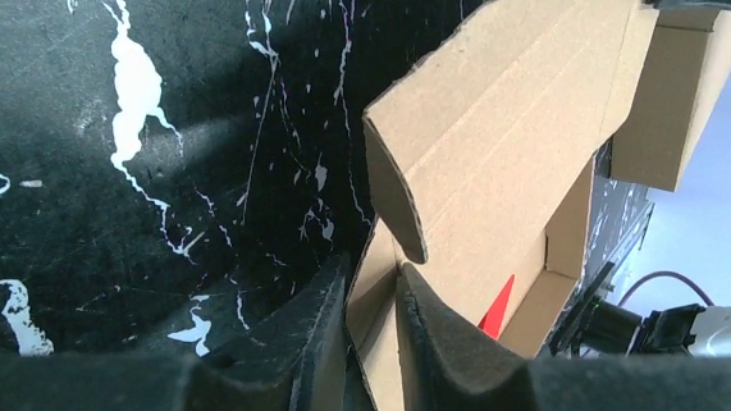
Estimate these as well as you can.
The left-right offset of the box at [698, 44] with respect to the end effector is 23.0 centimetres right.
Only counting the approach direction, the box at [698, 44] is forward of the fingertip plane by 23.9 centimetres.
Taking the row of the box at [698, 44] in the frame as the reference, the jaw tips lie below it.
